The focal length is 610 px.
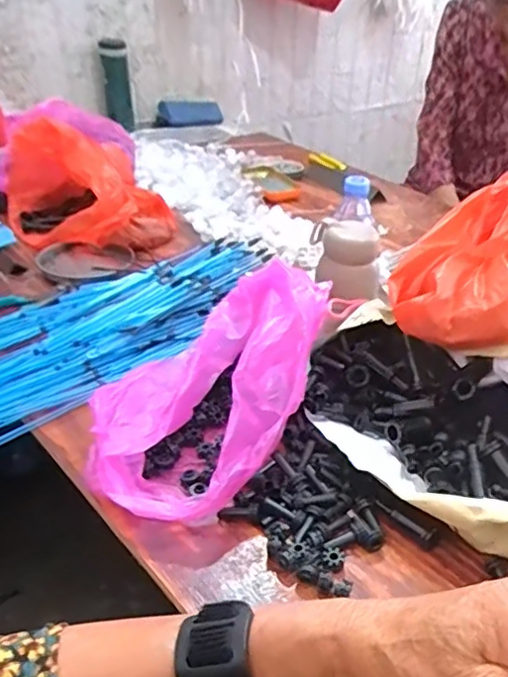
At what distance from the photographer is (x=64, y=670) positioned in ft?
0.864

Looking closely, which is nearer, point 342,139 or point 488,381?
point 488,381

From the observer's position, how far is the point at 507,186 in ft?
2.018

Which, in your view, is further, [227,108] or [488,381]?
[227,108]

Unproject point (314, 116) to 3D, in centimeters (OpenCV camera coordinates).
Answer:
(19.2, -63.4, 200.3)

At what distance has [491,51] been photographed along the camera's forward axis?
1388mm

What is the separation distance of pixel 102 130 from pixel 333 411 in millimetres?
833

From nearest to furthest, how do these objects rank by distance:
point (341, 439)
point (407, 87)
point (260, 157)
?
1. point (341, 439)
2. point (260, 157)
3. point (407, 87)

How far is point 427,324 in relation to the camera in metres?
0.577

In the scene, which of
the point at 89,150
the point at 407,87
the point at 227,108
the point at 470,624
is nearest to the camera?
the point at 470,624

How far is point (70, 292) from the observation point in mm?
863

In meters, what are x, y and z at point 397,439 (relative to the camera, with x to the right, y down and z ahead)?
(0.139, 0.099, 0.570)

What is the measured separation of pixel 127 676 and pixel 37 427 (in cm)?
42.5

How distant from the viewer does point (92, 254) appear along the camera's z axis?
3.167 ft

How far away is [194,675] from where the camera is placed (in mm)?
251

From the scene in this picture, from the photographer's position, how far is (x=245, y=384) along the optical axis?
21.63 inches

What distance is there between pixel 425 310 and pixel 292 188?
716 millimetres

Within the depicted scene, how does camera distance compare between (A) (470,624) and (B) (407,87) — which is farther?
(B) (407,87)

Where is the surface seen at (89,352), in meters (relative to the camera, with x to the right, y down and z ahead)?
(-0.186, 0.024, 0.727)

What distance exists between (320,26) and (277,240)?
108.2 cm

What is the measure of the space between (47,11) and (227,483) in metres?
1.332

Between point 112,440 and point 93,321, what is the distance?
0.257m

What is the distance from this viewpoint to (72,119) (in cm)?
116.7
